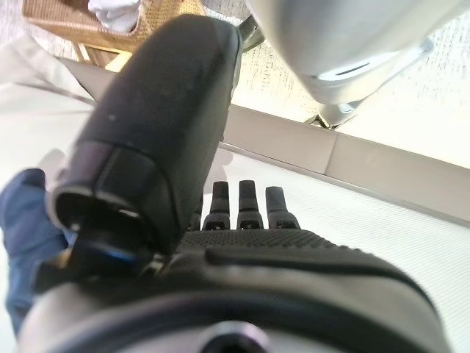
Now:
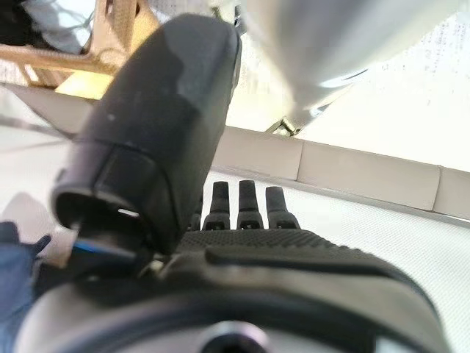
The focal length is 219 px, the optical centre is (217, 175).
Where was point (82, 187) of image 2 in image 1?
on the gripper
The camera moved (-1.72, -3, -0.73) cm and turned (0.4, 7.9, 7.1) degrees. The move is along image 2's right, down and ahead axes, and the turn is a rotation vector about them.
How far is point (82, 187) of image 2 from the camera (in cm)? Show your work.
Match in image 1: it moves with the camera, so can't triangulate
Depth ≈ 4.9 cm
